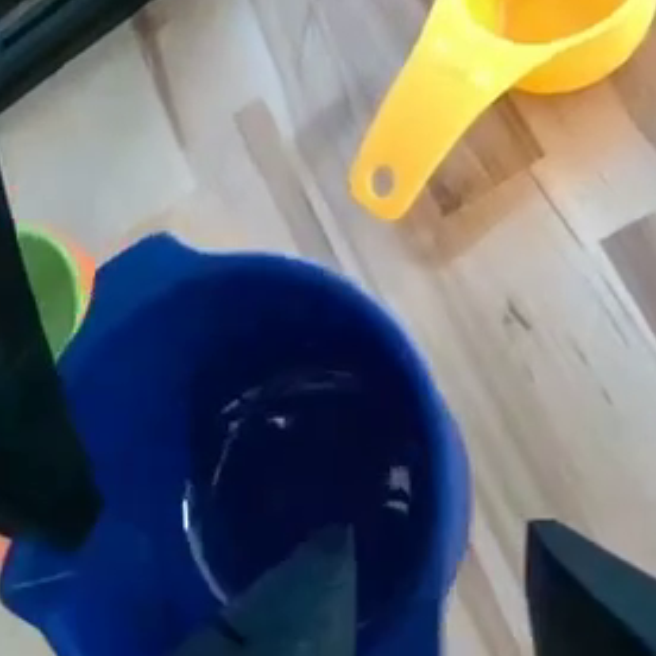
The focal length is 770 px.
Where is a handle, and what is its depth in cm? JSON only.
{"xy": [464, 65], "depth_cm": 25.5}
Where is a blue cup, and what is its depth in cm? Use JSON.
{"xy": [262, 419], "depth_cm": 15.8}
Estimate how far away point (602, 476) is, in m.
0.258
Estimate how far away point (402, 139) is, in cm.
26.8
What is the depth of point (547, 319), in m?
0.274
